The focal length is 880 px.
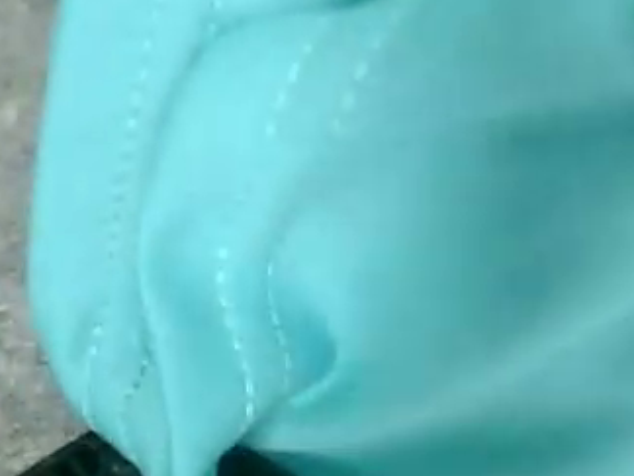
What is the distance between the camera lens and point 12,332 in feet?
0.330

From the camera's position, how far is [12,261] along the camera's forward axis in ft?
0.319

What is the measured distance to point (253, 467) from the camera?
0.116 m

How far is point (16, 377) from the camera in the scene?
0.103 metres
